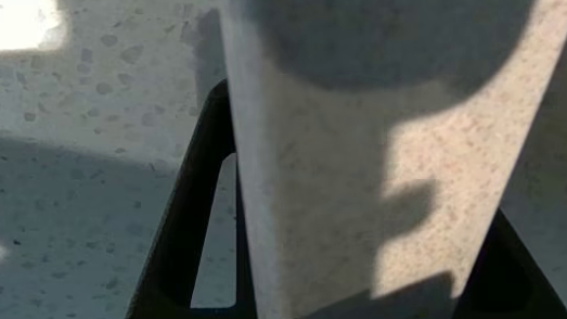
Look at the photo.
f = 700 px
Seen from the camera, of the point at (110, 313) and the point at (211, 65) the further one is the point at (110, 313).
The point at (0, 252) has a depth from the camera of 6.8 inches.
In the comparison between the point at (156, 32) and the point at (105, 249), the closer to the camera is the point at (156, 32).
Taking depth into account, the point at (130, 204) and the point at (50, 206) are 0.8 inches apart.
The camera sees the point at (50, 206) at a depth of 6.6 inches.
